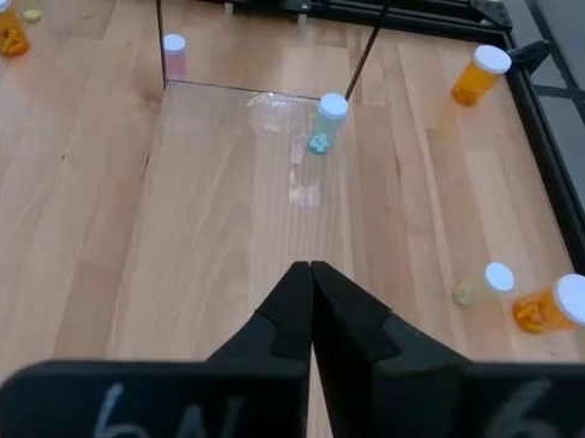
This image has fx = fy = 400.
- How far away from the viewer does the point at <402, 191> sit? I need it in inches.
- About 18.5 in from the camera.
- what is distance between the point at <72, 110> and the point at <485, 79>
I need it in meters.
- roughly 0.507 m
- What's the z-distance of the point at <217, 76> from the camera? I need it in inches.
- Around 19.8 in.
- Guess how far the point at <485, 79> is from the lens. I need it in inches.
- That's 20.5 in.
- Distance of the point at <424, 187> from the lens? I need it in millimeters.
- Roughly 479 mm from the viewpoint.
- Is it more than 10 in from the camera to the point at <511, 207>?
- yes
